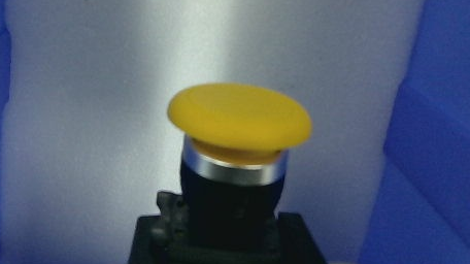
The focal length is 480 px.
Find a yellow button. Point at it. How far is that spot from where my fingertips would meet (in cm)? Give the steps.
Where the fingertips would meet: pixel (218, 243), depth ≈ 16.0 cm
Yellow button: pixel (237, 117), depth ≈ 13.8 cm
Forward = object depth − fingertip depth = 13.8 − 16.0 = -2.2 cm
Right of the fingertips ≈ 0.4 cm
Down from the fingertips ≈ -4.4 cm
Straight-line distance = √(forward² + right² + down²) = √((-2.2)² + 0.4² + (-4.4)²) = 4.9 cm
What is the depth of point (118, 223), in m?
0.235
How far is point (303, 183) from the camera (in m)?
0.226
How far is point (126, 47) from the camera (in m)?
0.212
